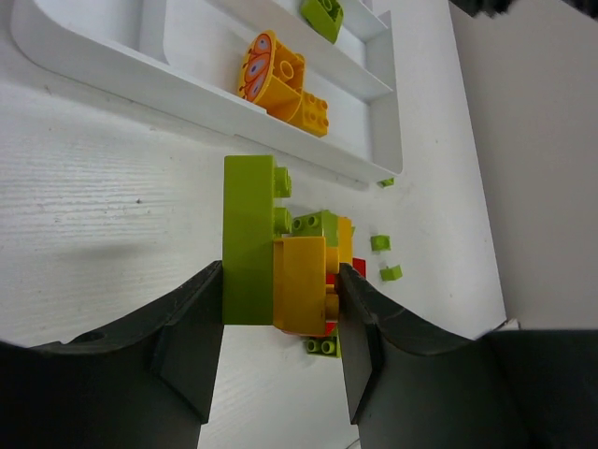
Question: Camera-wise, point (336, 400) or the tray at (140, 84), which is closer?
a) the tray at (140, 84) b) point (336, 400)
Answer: a) the tray at (140, 84)

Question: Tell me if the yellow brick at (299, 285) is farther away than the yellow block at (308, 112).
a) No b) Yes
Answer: a) No

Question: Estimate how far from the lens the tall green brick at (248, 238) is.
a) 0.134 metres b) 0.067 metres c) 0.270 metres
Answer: a) 0.134 metres

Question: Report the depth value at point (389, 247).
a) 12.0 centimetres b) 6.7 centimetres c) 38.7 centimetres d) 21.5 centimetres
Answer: c) 38.7 centimetres

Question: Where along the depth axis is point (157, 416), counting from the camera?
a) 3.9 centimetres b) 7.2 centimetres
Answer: b) 7.2 centimetres

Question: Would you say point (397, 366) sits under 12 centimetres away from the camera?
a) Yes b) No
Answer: a) Yes

